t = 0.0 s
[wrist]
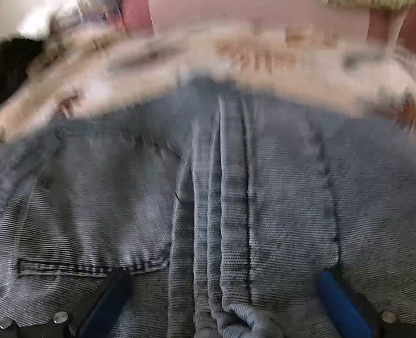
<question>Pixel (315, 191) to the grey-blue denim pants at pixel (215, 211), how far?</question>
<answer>about 0.062 metres</answer>
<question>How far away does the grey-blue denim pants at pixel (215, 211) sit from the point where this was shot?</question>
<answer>about 0.119 metres</answer>
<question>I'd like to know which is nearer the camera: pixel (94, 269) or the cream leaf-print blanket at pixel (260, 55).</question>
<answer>pixel (94, 269)</answer>
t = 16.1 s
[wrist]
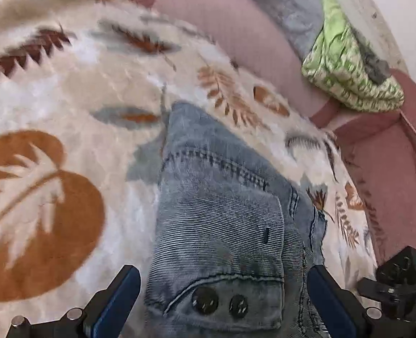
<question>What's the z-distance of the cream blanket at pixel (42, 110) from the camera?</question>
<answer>about 0.139 metres</answer>
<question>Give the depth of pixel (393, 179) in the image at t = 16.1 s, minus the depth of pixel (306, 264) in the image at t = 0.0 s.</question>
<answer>0.499 metres</answer>
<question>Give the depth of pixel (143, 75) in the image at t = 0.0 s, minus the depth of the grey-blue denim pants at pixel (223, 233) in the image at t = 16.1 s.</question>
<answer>0.169 metres</answer>
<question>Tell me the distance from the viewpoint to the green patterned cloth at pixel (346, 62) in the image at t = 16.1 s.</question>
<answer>about 0.467 metres</answer>
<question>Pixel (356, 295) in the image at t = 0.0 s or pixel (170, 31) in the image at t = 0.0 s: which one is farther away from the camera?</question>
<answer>pixel (170, 31) in the image at t = 0.0 s</answer>
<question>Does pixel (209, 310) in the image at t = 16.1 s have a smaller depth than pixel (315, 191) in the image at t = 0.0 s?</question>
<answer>yes</answer>
